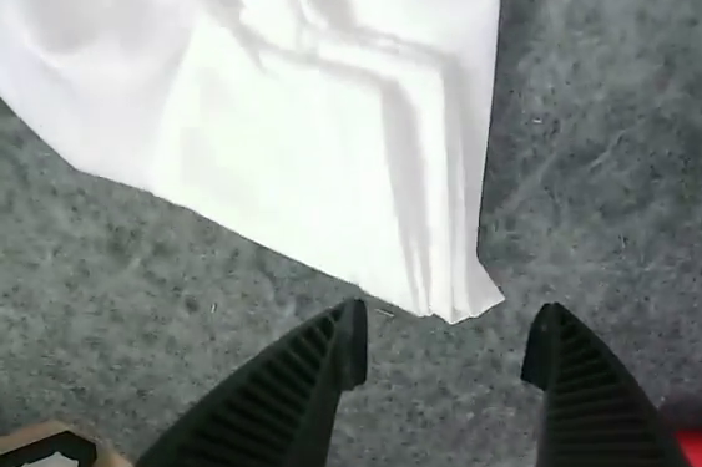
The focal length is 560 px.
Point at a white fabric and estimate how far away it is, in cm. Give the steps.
Location: (287, 82)
Endpoints: (30, 125), (488, 125)
Apparent size = 488 - 30 = 458 px
Actual size ~ 14.9 cm
Depth = focal length * actual size / apparent size = 560 * 14.9 / 458 = 18.2 cm
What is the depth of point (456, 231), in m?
0.196
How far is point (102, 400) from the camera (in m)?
0.232
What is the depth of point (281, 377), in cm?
10.3
